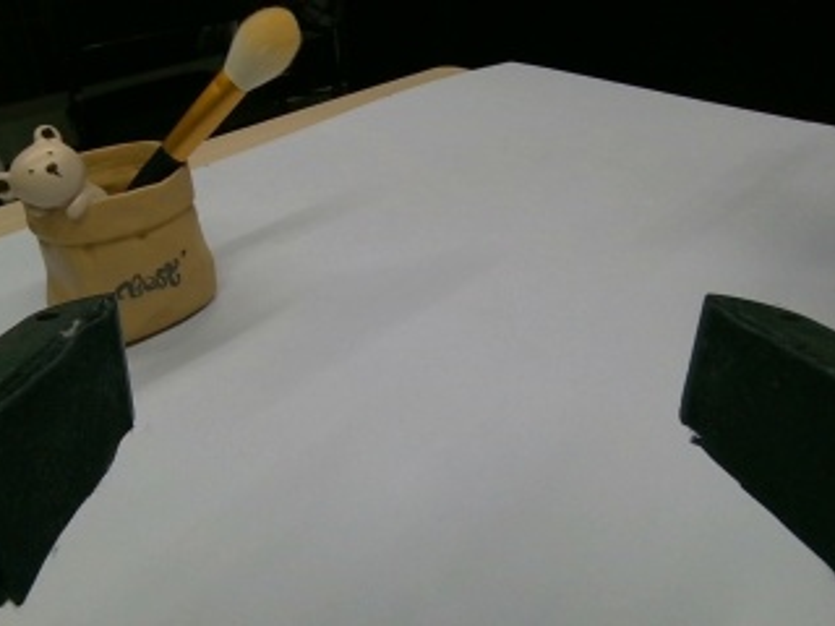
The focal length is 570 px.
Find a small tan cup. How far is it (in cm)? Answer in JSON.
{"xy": [131, 254], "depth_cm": 25.8}
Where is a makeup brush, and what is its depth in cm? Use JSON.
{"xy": [264, 43], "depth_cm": 23.1}
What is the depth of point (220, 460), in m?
0.226
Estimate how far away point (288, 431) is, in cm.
23.6
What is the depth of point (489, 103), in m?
0.543
